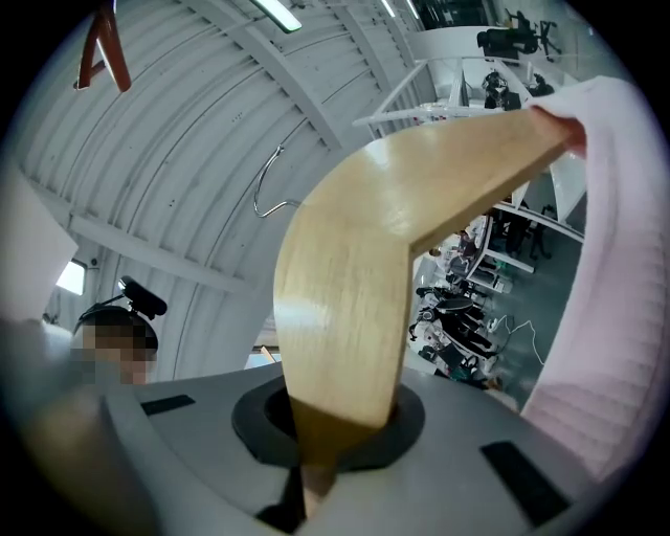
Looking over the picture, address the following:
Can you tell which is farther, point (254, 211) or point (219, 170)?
point (254, 211)

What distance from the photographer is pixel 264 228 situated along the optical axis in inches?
58.80

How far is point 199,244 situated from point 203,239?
58mm

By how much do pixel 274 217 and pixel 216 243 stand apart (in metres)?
0.627

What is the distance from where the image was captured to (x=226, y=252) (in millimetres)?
1297

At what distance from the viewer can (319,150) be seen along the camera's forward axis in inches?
63.37

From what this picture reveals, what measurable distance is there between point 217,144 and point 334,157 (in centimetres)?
125.0

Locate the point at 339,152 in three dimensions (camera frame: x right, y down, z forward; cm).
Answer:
(3.8, -143.8, 165.5)

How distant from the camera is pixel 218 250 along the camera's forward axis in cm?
123.4

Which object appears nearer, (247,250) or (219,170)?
(219,170)

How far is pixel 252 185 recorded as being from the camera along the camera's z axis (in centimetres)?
126.6

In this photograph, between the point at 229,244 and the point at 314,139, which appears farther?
the point at 314,139

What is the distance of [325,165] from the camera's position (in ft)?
5.451

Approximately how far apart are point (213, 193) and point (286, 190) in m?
0.719

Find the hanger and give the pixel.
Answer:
(352, 283)

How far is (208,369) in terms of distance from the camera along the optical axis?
4.485 feet

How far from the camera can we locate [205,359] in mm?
1328

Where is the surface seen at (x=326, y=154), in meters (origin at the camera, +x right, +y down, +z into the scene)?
(-0.129, -1.435, 1.688)
